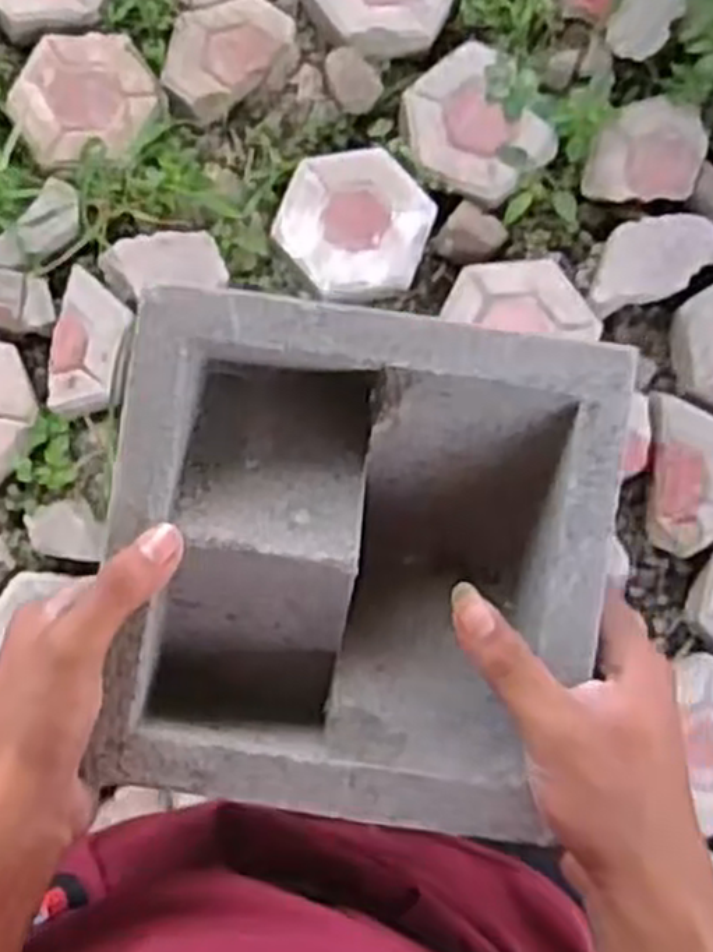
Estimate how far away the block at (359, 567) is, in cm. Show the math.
Edge pixels: (390, 310), (321, 814)
Physical size ≈ 21.2 cm
Size in the image = √((390 - 321)² + (814 - 310)²) = 509 px
Focal length ≈ 1100 px
Distance from the camera = focal length · physical size / size in the image = 1100 · 21.2 / 509 = 45.8 cm
